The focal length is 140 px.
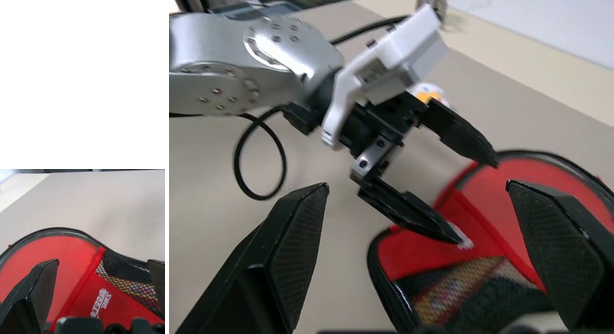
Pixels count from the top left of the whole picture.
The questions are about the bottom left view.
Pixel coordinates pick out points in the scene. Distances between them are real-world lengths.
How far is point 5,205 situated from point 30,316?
0.48 meters

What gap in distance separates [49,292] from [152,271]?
0.07 metres

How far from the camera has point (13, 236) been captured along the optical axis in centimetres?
31.0

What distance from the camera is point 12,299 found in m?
0.06

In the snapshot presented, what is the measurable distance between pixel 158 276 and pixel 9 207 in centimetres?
47.4

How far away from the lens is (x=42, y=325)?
0.07 meters

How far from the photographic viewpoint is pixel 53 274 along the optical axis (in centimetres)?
9.3

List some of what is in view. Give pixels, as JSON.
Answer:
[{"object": "mesh pocket", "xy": [129, 281]}]

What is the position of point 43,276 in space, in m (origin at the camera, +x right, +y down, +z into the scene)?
(-0.021, 0.013, 0.074)

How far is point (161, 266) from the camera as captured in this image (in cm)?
8.2

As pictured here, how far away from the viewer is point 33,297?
2.48 inches

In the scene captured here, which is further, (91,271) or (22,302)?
(91,271)

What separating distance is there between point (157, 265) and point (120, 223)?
20.5 cm

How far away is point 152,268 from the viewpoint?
95mm

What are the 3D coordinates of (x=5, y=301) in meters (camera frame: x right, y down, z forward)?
(-0.032, 0.021, 0.059)

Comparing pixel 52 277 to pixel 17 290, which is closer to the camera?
pixel 17 290

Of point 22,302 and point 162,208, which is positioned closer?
point 22,302

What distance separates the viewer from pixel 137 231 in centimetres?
25.2
